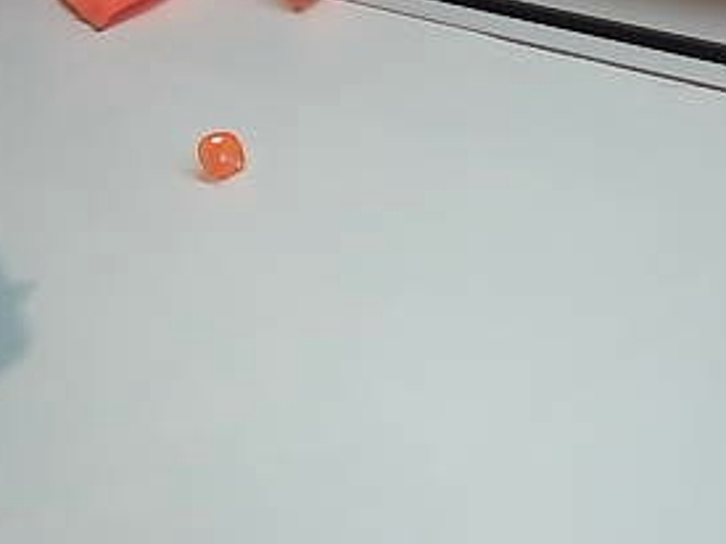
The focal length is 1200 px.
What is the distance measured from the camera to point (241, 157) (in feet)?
1.376

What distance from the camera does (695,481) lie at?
0.279 metres

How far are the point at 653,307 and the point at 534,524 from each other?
84mm

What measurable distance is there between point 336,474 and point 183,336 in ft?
0.252

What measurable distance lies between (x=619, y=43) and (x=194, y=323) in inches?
7.88

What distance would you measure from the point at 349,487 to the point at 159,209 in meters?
0.149

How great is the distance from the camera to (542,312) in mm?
337

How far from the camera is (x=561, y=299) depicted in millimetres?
340

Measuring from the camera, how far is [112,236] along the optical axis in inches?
15.68

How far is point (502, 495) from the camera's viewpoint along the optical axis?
285mm

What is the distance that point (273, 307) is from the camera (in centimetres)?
35.6

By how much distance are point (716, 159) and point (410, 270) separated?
0.109 m

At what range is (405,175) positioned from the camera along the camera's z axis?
402 mm

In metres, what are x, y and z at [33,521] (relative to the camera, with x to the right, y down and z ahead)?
(-0.082, 0.062, 0.302)

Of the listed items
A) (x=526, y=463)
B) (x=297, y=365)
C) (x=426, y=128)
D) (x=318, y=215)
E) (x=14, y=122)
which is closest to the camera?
(x=526, y=463)

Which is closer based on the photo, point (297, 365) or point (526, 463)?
point (526, 463)

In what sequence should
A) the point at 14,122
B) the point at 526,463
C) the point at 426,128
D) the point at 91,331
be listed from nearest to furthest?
1. the point at 526,463
2. the point at 91,331
3. the point at 426,128
4. the point at 14,122

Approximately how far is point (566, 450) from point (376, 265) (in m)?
0.097

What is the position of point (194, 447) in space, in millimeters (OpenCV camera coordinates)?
(-44, 46, 314)

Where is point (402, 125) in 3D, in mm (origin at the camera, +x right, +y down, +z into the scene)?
(14, -52, 429)

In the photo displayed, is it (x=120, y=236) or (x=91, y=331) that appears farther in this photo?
(x=120, y=236)

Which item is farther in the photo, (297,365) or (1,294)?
(1,294)

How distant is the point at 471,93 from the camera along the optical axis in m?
0.439
